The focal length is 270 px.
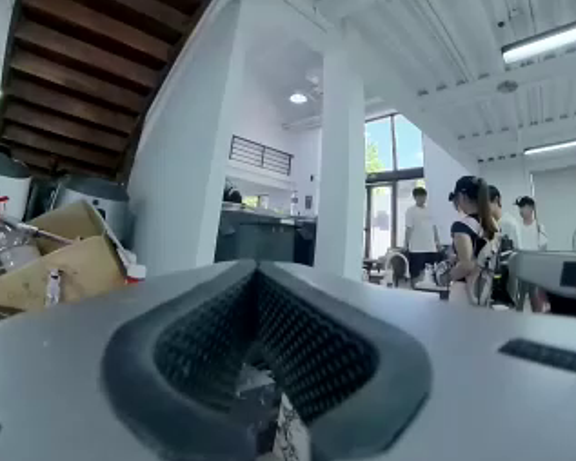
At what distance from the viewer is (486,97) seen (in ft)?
8.065

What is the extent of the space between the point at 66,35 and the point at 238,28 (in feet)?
4.330

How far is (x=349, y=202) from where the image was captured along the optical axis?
171.8 cm

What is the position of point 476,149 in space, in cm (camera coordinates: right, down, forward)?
(329.0, -116.3, 419.2)

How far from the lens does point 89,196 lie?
5.003 feet

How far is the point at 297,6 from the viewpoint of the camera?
1341 mm

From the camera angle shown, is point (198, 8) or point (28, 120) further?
point (28, 120)

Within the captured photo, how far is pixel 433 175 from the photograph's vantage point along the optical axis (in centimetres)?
564.9

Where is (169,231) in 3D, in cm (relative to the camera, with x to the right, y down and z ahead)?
(-68.7, 3.1, 156.2)

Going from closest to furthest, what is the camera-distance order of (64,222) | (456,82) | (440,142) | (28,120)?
1. (64,222)
2. (28,120)
3. (456,82)
4. (440,142)

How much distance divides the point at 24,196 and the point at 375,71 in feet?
9.671

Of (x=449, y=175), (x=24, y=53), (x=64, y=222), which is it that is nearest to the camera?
(x=64, y=222)

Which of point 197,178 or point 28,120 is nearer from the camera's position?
point 197,178

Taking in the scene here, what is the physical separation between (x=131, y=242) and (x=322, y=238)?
5.013ft

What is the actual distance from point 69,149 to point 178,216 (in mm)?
1676

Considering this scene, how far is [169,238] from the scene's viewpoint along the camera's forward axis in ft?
5.053

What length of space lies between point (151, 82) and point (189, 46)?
1.478 feet

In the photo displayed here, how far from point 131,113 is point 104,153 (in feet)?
2.009

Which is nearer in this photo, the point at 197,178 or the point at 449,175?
the point at 197,178

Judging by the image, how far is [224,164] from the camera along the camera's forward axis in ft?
4.393

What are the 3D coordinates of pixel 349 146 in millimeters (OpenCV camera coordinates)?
(413, -530, 1721)

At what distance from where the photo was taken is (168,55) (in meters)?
1.614

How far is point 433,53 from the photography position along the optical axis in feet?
6.778
